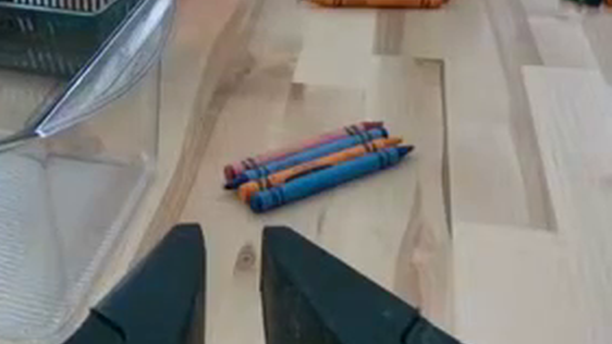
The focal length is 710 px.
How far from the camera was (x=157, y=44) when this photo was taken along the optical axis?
0.275 m

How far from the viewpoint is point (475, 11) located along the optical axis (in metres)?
0.512

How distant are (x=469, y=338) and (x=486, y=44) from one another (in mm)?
245

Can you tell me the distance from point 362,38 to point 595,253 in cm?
21.6

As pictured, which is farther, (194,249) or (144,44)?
(144,44)

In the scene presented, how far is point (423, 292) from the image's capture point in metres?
0.296

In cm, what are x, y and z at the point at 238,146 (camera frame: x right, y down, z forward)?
(-3.7, -1.3, 37.3)

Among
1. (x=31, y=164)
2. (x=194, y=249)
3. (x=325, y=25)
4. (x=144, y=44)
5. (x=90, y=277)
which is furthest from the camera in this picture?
(x=325, y=25)

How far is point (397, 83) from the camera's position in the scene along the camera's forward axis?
0.430 m

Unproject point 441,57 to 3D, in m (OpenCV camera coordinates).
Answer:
(0.081, -0.071, 0.457)

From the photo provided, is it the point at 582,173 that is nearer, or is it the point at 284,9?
the point at 582,173

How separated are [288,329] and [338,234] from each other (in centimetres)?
23.1

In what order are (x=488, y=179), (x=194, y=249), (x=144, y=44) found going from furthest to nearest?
(x=488, y=179)
(x=144, y=44)
(x=194, y=249)

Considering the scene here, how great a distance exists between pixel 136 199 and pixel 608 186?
8.66 inches

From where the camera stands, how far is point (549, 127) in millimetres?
397

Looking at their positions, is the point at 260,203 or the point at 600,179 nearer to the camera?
the point at 260,203

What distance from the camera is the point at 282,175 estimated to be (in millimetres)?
344

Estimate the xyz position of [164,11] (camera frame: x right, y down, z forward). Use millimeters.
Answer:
(-58, -66, 281)

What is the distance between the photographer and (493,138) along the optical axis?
38.6 cm

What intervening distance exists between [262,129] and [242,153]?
0.025m

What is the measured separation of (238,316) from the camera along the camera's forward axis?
0.280 meters

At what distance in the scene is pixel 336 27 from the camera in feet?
1.609

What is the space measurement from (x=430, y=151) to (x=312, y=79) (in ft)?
0.302
